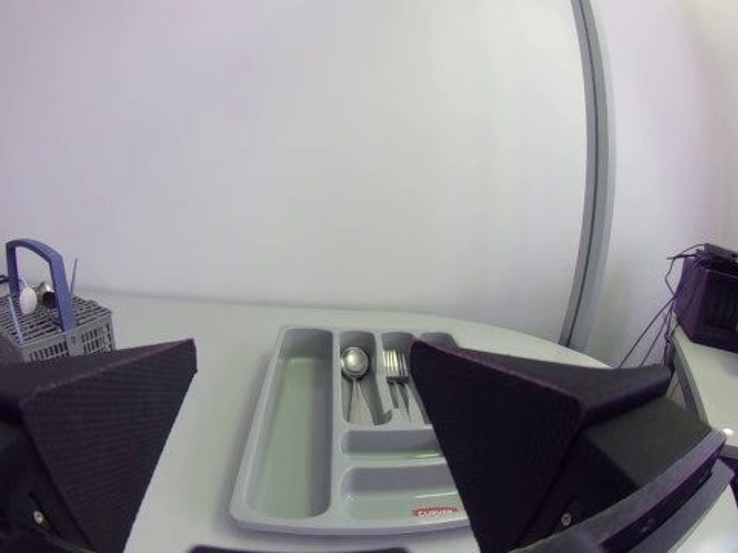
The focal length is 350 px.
How far away from the viewer does the point at (154, 309) sit? Use inches. Round it. Digits only.
27
What's the distance to the point at (305, 146) from the camera position? Use inches. Round it. Digits only.
28
Which is at a greater distance from the camera, the point at (109, 106) or the point at (231, 509)?
point at (109, 106)
Which object, the point at (328, 331) or the point at (334, 315), has more distance to the camera?
point at (334, 315)
Based on this photo, what's the distance between the point at (425, 363) and the point at (305, 146)? Use inches. Round it. Digits only.
28
Can you tell if the point at (425, 363) is more than 6.1 inches away from the camera? Return a boolean.
false
